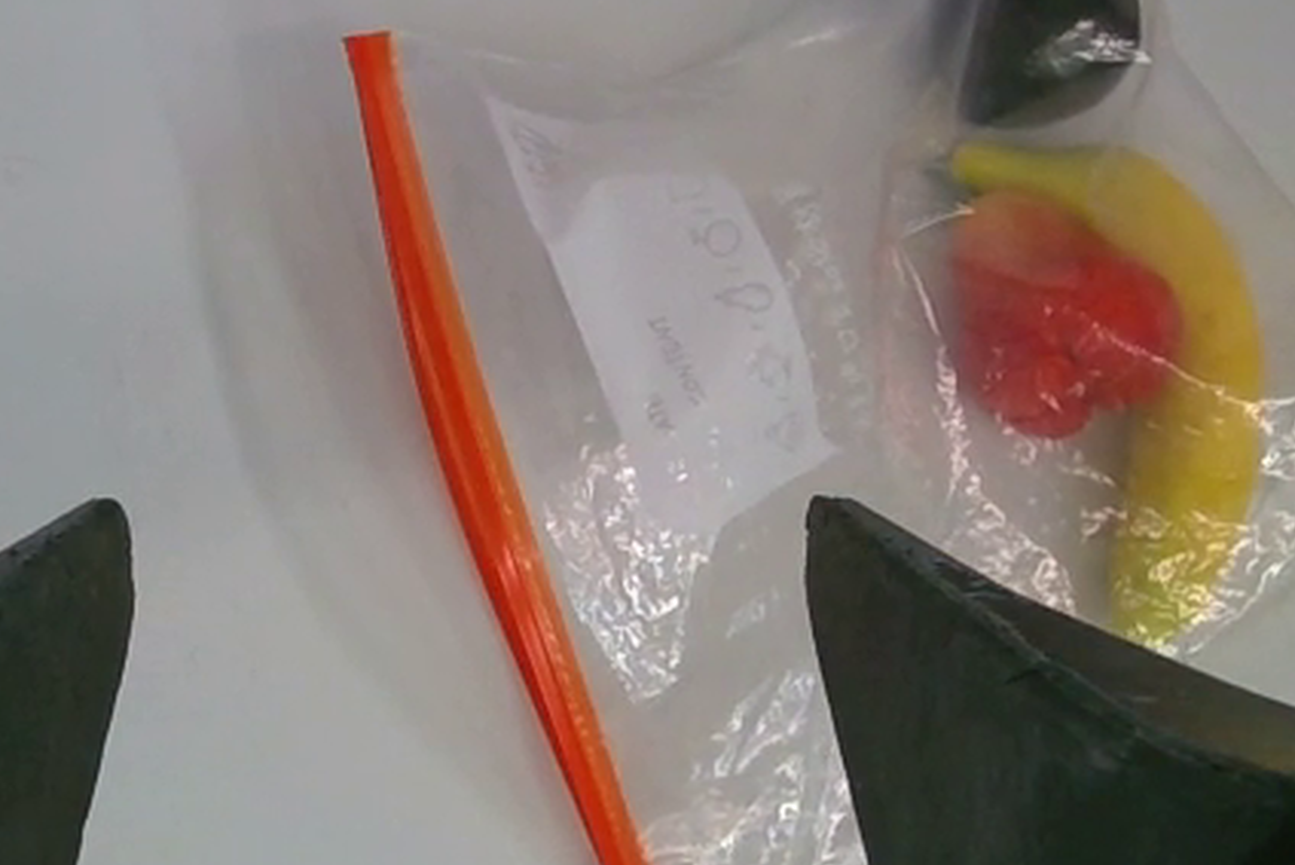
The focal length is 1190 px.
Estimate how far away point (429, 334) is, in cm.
29.7
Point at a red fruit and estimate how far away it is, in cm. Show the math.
Position in the image: (1070, 331)
Edges: (955, 259), (1151, 399)
Span in pixels = sqrt((1151 - 955)^2 + (399 - 259)^2) = 241 px
Physical span: about 6.9 cm
Distance from the camera = focal length * physical span / span in pixels = 1190 * 6.9 / 241 = 34.1 cm
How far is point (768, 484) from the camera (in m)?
0.306
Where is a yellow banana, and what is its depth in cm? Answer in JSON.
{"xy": [1198, 438], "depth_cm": 33.9}
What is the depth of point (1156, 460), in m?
0.345
